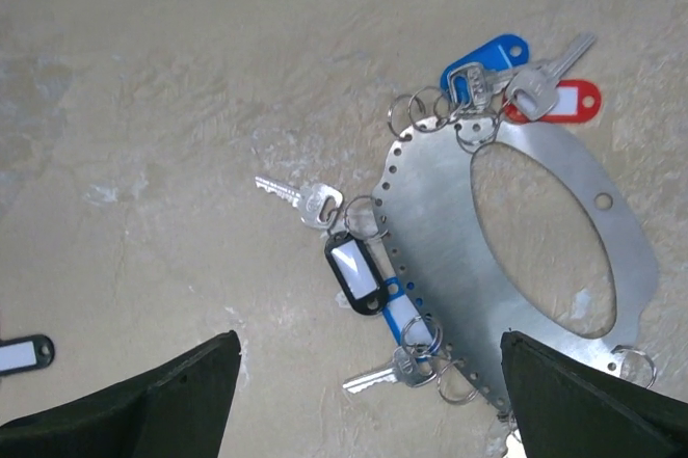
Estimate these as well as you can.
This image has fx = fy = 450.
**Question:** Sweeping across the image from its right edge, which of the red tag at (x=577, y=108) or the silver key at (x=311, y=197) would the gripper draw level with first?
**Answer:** the red tag

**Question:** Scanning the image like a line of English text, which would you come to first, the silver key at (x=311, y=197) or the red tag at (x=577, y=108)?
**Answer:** the silver key

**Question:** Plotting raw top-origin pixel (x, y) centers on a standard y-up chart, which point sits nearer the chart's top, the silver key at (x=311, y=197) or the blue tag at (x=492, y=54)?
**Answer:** the silver key

